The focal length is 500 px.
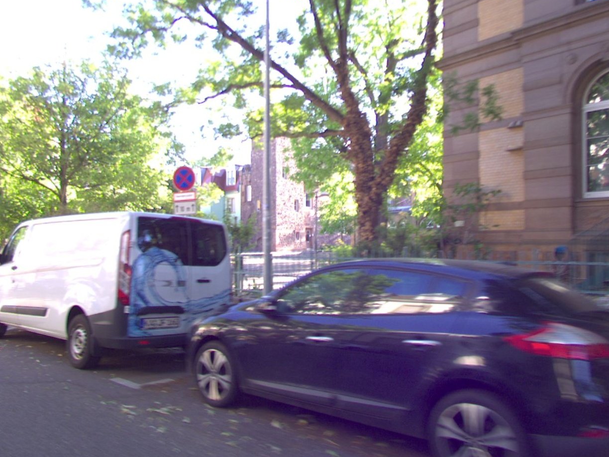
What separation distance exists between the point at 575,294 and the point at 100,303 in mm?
5029

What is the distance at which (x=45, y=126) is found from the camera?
65.4 feet

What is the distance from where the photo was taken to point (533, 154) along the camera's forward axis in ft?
41.4

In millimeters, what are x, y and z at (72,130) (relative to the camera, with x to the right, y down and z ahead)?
(-8482, -3471, 18303)

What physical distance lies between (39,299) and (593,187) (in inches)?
483

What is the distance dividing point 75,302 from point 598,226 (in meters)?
11.3

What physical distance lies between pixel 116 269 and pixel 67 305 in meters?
1.11

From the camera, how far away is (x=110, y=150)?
63.6 ft

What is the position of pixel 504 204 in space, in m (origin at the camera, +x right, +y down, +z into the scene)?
(5.44, -0.62, 13.45)

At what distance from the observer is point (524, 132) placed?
1306 cm

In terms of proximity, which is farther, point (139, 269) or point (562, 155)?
point (562, 155)

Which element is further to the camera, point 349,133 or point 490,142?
point 490,142

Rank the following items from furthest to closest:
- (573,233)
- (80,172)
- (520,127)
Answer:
1. (80,172)
2. (520,127)
3. (573,233)

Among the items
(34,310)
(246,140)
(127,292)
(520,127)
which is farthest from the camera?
(246,140)

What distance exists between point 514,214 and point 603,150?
255 centimetres

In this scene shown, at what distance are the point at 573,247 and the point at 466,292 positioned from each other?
9.90 m

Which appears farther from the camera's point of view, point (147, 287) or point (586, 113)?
point (586, 113)

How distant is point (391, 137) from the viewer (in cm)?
1102

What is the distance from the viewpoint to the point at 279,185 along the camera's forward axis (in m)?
51.3

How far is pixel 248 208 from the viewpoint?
57.5 m

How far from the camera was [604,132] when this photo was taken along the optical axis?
12210mm

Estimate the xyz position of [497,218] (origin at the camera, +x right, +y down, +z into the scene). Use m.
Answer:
(5.32, -0.27, 13.61)

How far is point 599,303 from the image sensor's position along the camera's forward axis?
3258mm
